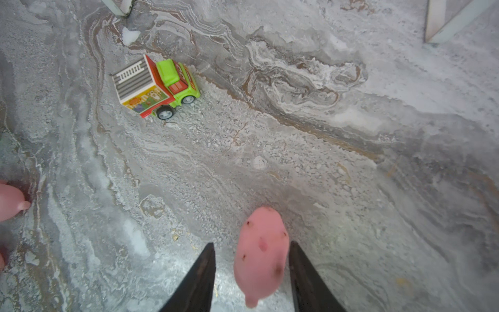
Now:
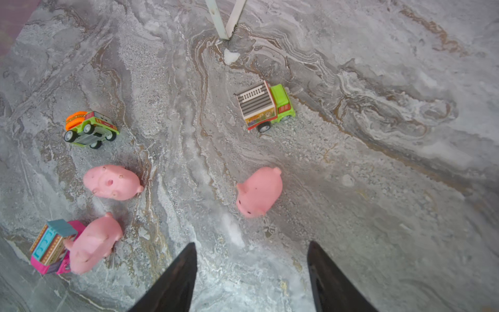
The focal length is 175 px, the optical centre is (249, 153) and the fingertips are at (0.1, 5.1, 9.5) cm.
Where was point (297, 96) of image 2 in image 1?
[204, 73]
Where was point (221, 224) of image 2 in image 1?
[122, 233]
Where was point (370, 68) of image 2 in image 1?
[280, 35]
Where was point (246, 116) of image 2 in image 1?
[124, 99]
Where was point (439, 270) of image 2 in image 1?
[354, 248]
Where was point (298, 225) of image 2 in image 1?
[208, 221]
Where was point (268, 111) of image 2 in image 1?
[151, 91]
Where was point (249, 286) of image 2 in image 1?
[156, 301]
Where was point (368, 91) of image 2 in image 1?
[278, 61]
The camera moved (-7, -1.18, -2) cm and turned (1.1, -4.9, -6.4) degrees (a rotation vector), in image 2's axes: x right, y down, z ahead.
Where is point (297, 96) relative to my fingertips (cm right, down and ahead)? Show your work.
Match in image 1: (204, 73)
Lens distortion: small
With the camera's turn undone = (204, 73) rotated by (-1.1, 4.9, 6.4) degrees = (229, 75)
Shift in x = 229 − 297 = -68 px
Pixels from centre = 229 − 249 = -20 px
Depth = (focal length × move right − pixels from centre × move ahead) / shift = (175 × (-7) − (-20) × (-2)) / (-68) = (-1225 − 40) / (-68) = -1265 / (-68) = 18.6 cm
Right of the camera ≈ 5.1 cm
Down from the camera ≈ -5.6 cm
From the fingertips = (right, down, depth) − fingertips = (5.1, -5.6, 18.6) − (0.1, 5.1, 9.5) = (5.0, -10.7, 9.1) cm
If I closed now, would that point be between the fingertips? no
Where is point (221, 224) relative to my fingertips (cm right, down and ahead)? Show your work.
Match in image 1: (122, 233)
Lens distortion: small
With the camera's turn undone = (122, 233) rotated by (-1.1, 4.9, 6.4) degrees = (135, 219)
Shift in x = 135 − 221 = -86 px
Pixels from centre = 135 − 249 = -114 px
Depth = (focal length × move right − pixels from centre × move ahead) / shift = (175 × (-7) − (-114) × (-2)) / (-86) = (-1225 − 228) / (-86) = -1453 / (-86) = 16.9 cm
Right of the camera ≈ -2.8 cm
Down from the camera ≈ 6.4 cm
From the fingertips = (right, down, depth) − fingertips = (-2.8, 6.4, 16.9) − (0.1, 5.1, 9.5) = (-2.9, 1.3, 7.4) cm
If I closed now, would that point be between the fingertips? no
